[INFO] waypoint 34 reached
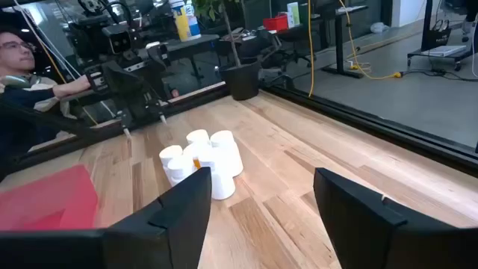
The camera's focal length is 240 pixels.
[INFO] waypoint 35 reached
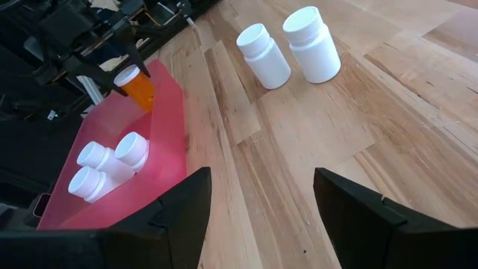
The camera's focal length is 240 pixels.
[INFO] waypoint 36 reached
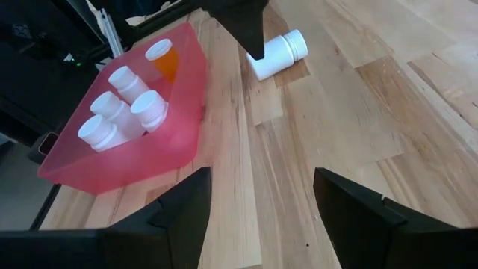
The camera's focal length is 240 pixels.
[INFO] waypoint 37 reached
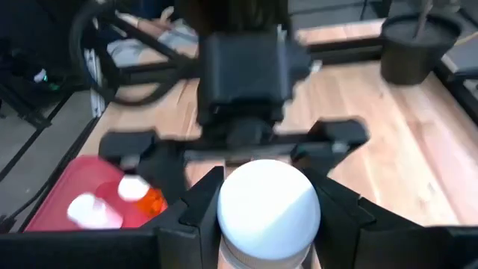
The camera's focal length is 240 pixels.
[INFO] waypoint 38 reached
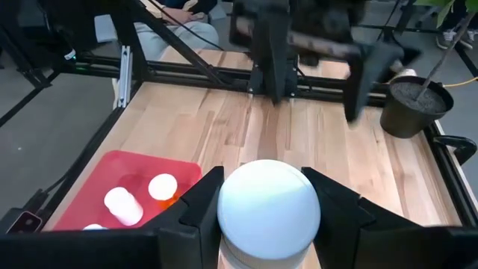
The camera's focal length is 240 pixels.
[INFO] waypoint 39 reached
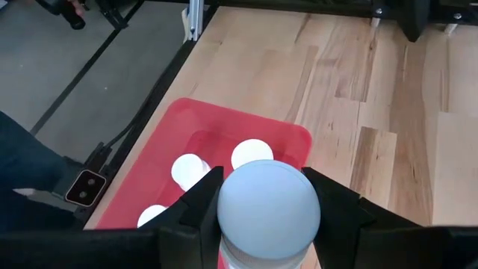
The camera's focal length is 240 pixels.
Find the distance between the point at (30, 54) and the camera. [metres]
2.026
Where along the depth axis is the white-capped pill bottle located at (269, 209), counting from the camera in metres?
0.078
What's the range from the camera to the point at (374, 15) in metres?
0.396
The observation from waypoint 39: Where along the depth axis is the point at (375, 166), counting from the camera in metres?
0.300
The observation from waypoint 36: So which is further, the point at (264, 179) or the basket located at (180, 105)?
basket located at (180, 105)
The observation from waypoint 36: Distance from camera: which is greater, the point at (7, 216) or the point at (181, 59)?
point at (7, 216)
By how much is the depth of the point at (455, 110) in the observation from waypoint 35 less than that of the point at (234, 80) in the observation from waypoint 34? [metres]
0.513
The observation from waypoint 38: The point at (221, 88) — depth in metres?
0.658
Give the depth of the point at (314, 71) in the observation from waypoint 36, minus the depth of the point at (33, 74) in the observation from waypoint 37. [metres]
-0.354
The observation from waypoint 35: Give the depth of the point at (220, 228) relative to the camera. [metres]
0.231
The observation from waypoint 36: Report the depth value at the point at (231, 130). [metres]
0.289
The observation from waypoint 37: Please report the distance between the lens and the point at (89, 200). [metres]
0.323
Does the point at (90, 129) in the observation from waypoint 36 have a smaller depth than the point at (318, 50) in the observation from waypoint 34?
yes
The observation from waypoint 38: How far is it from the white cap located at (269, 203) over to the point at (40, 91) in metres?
2.456
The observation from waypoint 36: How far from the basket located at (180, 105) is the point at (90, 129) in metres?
0.112
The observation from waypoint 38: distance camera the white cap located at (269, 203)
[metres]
0.080
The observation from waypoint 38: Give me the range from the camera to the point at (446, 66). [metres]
2.138
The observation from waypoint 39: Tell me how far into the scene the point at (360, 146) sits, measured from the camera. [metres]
0.314
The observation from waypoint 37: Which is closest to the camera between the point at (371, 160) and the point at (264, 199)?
point at (264, 199)
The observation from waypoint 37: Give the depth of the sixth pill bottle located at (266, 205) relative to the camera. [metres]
0.080
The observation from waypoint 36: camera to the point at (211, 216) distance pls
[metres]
0.225
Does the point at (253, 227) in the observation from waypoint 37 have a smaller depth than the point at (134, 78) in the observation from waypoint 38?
yes
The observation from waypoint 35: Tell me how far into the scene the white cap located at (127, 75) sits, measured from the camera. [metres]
0.363
